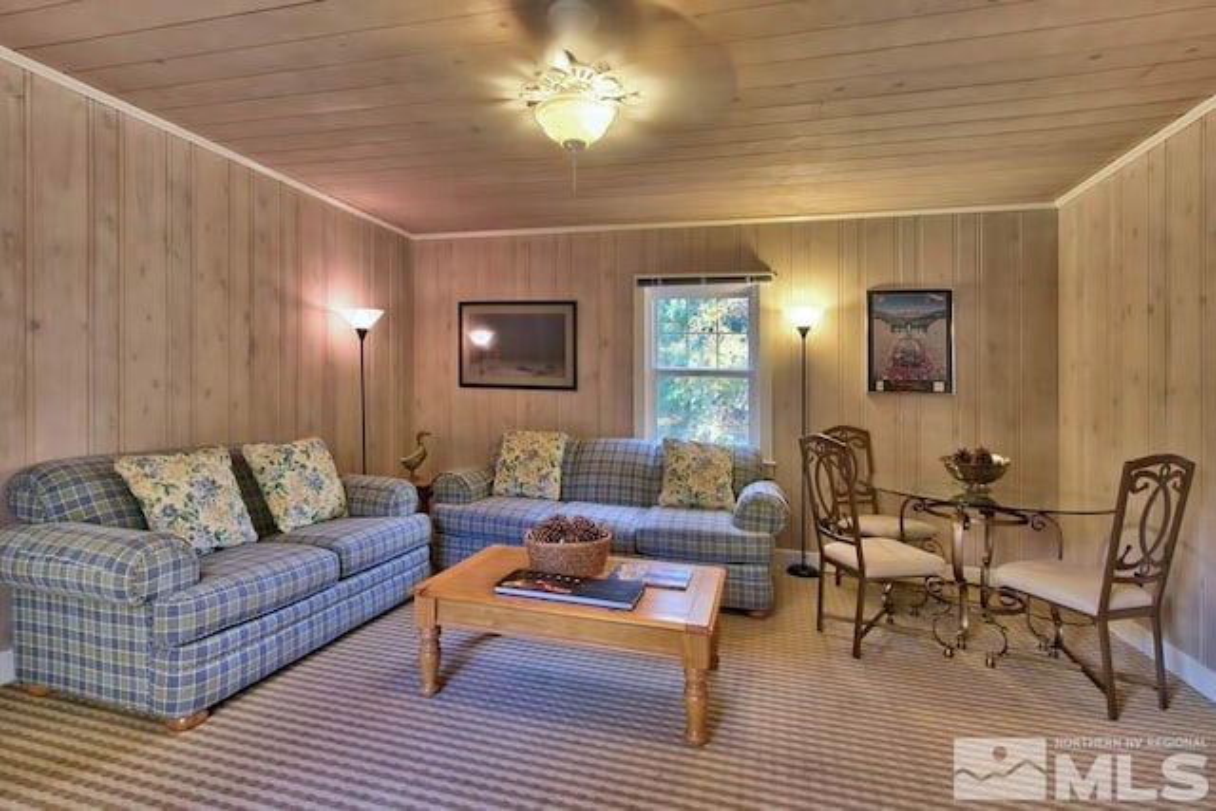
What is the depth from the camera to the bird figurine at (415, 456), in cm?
422.7
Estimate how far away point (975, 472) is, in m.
2.908
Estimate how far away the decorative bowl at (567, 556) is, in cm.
251.2
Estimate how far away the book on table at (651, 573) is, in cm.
259.2
